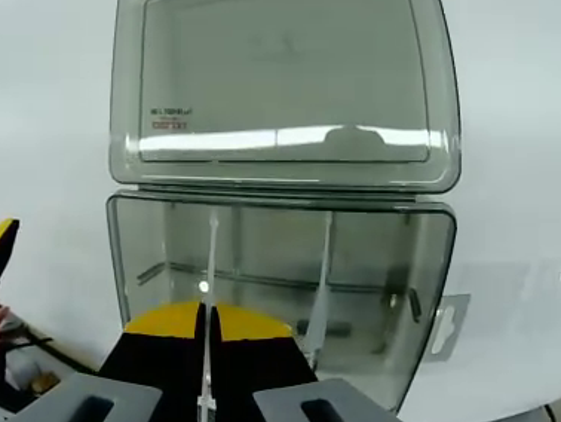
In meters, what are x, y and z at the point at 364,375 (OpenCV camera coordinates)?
(0.061, 0.110, 0.186)

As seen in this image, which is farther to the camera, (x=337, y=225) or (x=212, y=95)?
(x=337, y=225)

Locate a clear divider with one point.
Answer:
(212, 253)

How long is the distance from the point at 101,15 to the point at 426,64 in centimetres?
21.0

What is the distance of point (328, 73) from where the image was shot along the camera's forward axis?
0.409ft

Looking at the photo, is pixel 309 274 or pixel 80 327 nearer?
pixel 309 274

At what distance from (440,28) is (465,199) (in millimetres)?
87

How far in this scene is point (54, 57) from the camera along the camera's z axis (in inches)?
7.12

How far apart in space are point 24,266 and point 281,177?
30.4 cm

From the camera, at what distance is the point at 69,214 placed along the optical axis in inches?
8.36

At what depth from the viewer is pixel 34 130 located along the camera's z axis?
7.99 inches

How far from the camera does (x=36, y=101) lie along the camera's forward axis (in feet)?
0.642

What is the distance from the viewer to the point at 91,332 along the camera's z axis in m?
0.242

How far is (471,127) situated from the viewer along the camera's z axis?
14.0cm

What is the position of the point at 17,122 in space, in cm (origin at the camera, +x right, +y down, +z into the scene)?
(-24.2, -7.6, 20.7)

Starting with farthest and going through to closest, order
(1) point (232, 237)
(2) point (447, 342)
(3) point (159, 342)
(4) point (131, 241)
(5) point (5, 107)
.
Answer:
(5) point (5, 107), (1) point (232, 237), (4) point (131, 241), (2) point (447, 342), (3) point (159, 342)

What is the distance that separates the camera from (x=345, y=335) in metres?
0.180

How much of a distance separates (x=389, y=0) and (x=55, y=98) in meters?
0.243
